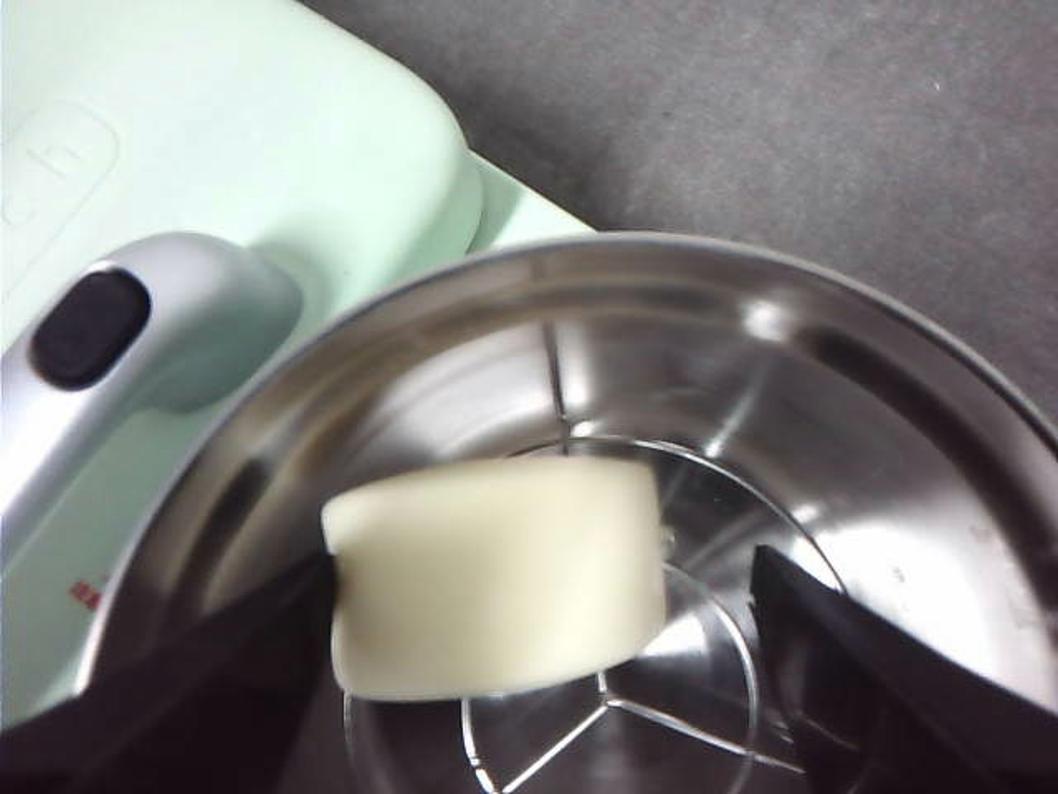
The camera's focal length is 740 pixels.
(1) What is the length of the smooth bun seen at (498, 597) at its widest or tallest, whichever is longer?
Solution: It's 5.5 cm long.
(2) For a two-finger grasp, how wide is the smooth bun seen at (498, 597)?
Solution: I'd say 3.6 cm.
